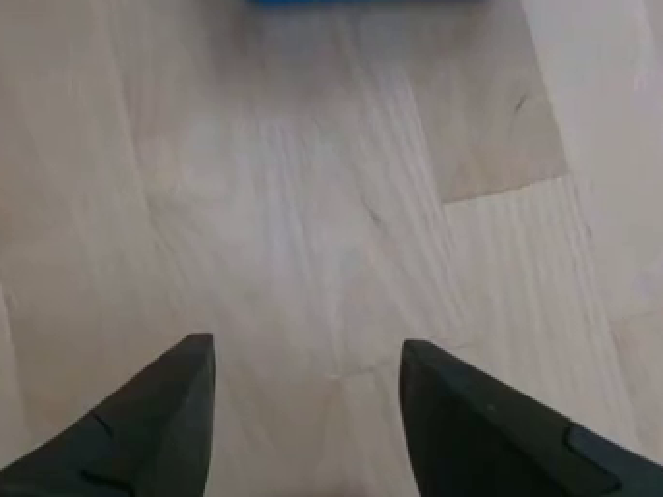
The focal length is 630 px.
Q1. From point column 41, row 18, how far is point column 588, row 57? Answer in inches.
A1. 7.3 inches

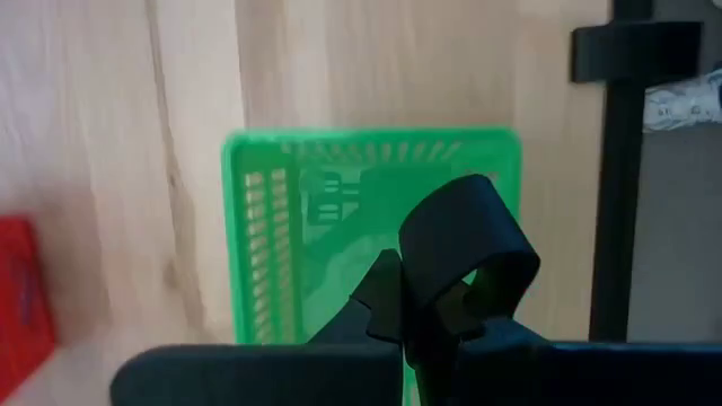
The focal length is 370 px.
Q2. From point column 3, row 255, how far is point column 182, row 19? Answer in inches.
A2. 6.4 inches

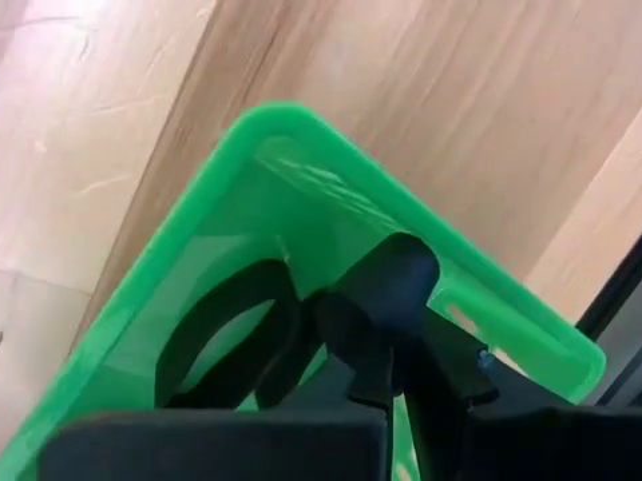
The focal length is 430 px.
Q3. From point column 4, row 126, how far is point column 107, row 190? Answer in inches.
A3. 1.0 inches

